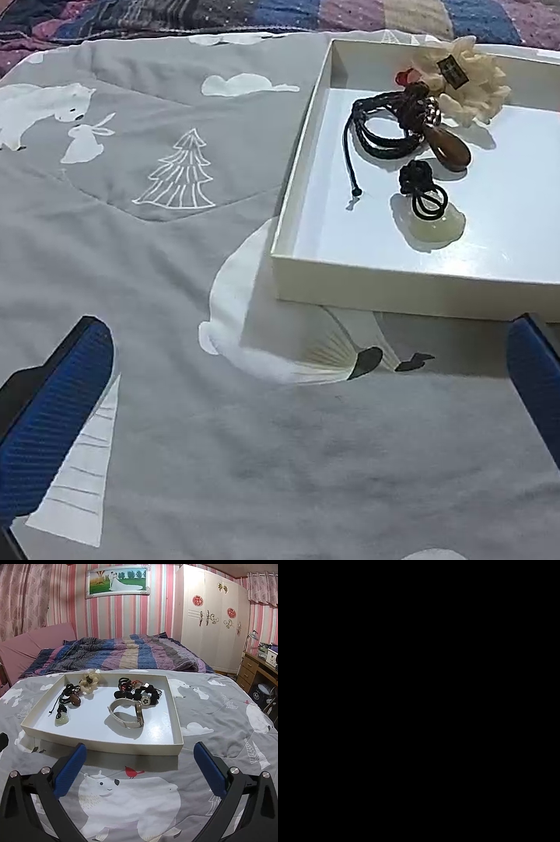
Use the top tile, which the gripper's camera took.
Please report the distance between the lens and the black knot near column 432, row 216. 24.9 centimeters
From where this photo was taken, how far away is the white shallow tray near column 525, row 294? 20.0 centimeters
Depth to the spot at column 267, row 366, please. 21.7 centimeters
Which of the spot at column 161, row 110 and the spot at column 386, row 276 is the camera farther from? the spot at column 161, row 110
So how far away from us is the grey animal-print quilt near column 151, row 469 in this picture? 18.7 centimeters
